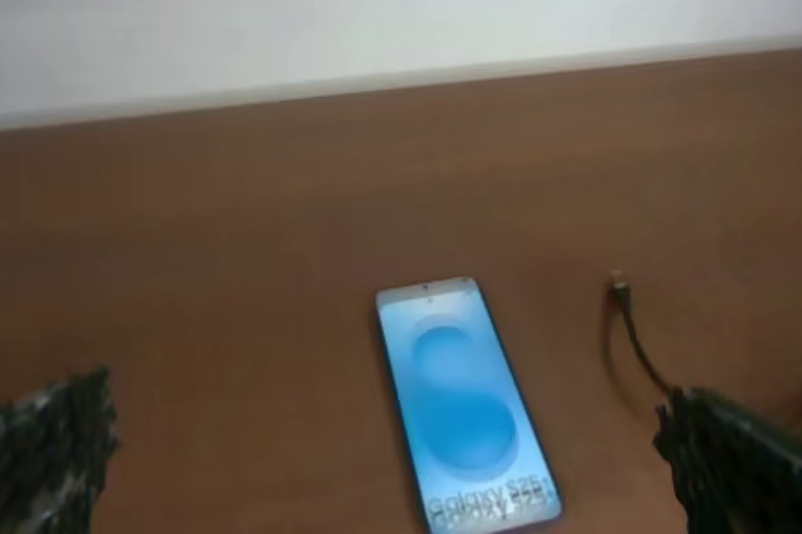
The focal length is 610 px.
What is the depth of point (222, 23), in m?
0.542
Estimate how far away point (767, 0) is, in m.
0.646
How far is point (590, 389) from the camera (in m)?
0.378
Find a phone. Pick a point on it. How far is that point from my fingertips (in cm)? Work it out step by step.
Where the fingertips would meet: at (393, 414), depth ≈ 9.5 cm
Phone: at (482, 475), depth ≈ 33.3 cm
Ahead = object depth - fingertip depth = 33.3 - 9.5 = 23.8 cm
Right of the fingertips ≈ 4.7 cm
Down from the fingertips ≈ 11.8 cm
Straight-line distance = √(ahead² + right² + down²) = √(23.8² + 4.7² + 11.8²) = 27.0 cm
